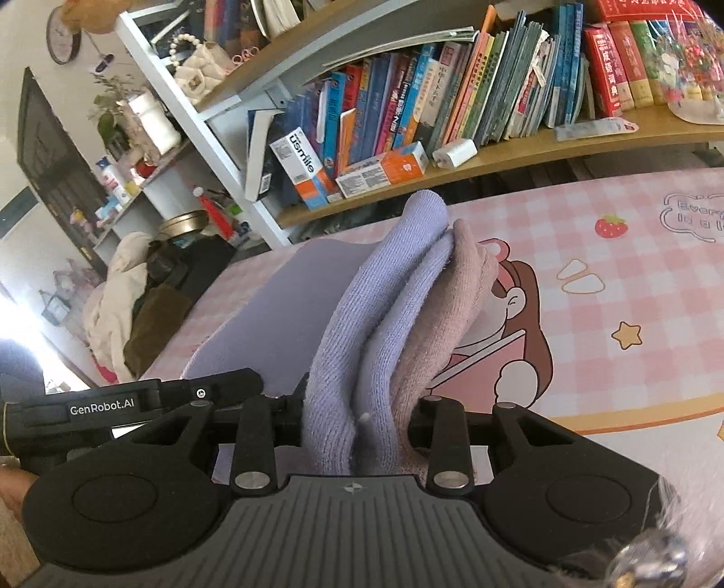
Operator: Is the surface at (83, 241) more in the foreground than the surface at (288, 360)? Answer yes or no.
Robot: No
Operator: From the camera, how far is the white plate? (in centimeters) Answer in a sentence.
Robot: I can't answer that: there isn't a white plate in the photo.
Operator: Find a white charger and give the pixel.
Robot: (455, 152)
